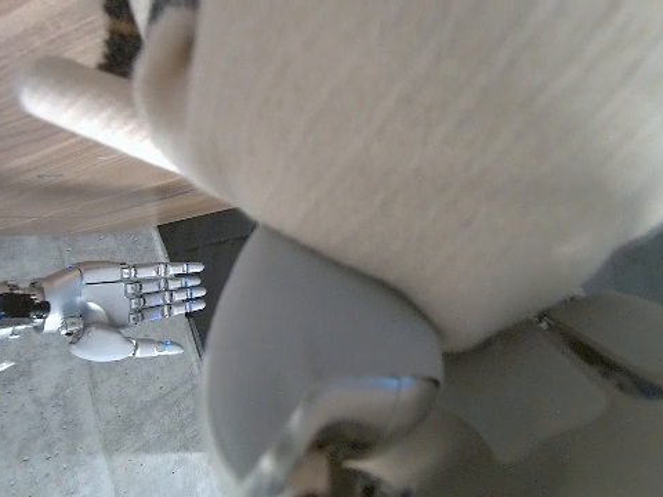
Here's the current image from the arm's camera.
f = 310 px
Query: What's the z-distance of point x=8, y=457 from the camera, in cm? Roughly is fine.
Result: Roughly 72 centimetres.
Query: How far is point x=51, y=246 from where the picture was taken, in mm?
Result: Roughly 894 millimetres.
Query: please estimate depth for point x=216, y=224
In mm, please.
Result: Roughly 1047 millimetres.
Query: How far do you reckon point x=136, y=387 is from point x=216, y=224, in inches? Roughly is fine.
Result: Roughly 21 inches.
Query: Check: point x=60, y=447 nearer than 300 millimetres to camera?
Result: No.
